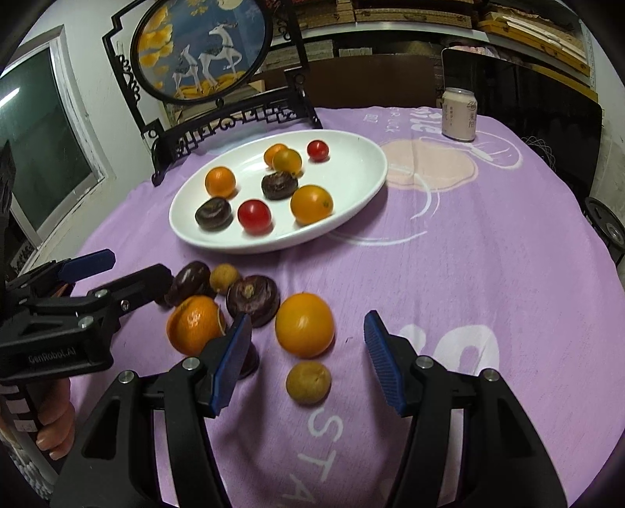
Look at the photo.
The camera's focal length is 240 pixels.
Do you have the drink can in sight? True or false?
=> True.
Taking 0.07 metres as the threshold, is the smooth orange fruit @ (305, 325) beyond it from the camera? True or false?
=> True.
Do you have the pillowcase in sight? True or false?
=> False.
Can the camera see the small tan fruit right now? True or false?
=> True.
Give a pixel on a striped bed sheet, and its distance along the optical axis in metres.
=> Striped bed sheet not found.
